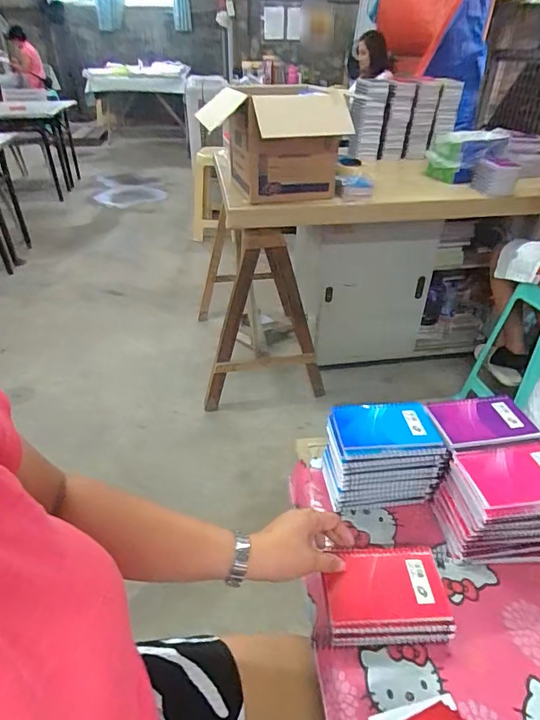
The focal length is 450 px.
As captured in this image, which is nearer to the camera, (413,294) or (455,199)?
(455,199)

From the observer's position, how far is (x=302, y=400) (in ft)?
6.09

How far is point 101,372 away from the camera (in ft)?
6.58

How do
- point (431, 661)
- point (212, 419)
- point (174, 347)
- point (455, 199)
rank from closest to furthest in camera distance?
point (431, 661) → point (455, 199) → point (212, 419) → point (174, 347)

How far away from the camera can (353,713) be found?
447 millimetres

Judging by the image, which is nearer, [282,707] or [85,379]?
[282,707]

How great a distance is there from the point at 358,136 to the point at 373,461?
1550 millimetres

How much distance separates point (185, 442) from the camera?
5.518 feet

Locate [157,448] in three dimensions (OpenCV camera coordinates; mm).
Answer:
(-415, 327, 1655)

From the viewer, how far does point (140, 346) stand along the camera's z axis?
219.1 centimetres

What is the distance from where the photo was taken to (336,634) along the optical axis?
1.590ft

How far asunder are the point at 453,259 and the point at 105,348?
1.62m

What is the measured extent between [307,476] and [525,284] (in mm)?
1231

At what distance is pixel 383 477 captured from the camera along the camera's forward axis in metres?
0.60

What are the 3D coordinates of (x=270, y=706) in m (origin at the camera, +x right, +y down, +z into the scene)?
(0.001, 0.392, 0.509)

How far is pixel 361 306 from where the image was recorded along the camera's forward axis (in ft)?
6.07

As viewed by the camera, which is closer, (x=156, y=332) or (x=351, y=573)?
(x=351, y=573)

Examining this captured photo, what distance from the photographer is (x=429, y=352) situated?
2080 mm

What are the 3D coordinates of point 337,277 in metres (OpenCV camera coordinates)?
(0.267, -0.330, 1.785)

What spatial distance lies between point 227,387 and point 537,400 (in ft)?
4.43

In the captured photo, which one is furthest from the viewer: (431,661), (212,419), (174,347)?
(174,347)

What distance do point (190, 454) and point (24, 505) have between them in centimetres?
140.5

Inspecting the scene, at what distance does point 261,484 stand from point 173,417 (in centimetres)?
45.8
